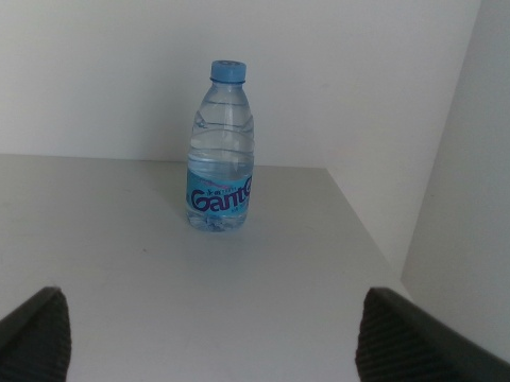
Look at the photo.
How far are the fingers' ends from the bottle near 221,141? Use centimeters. 36.1
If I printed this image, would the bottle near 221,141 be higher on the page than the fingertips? yes
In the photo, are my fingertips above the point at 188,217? no
